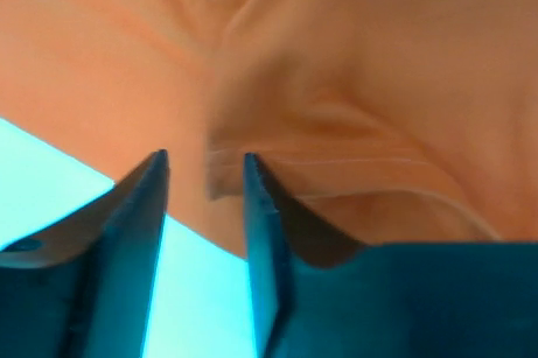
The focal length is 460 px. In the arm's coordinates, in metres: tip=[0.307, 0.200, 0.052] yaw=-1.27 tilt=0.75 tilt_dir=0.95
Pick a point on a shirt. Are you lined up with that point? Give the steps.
Shirt: at (341, 0)
Where the gripper would land if lowered vertically: (240, 139)
Error right in the picture ≈ 0.032 m
Error up in the picture ≈ 0.051 m
Picture right, in the arm's axes = (cos(yaw), sin(yaw)) = (cos(-1.27), sin(-1.27)) = (0.296, -0.955)
Picture up, in the arm's axes = (-sin(yaw), cos(yaw)) = (0.955, 0.296)
Move = error right × picture right + error up × picture up = 0.032 × (0.296, -0.955) + 0.051 × (0.955, 0.296) = (0.058, -0.015) m
Goal = tip + move = (0.307, 0.200) + (0.058, -0.015) = (0.365, 0.185) m
Length of the move = √(0.058² + (-0.015)²) = 0.060 m
Lined up (within 0.02 m)? 0.060 ≥ 0.02, so no
